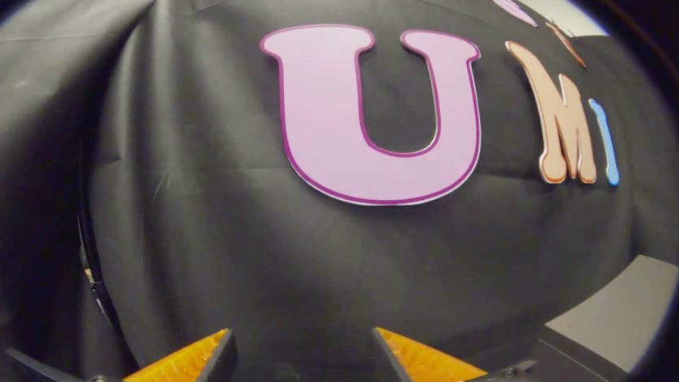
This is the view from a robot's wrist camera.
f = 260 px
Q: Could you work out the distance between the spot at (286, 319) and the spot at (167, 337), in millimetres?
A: 180
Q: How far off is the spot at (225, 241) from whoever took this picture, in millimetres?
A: 269
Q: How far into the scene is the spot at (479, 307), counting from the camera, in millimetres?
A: 318
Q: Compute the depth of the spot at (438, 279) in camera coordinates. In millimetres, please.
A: 306
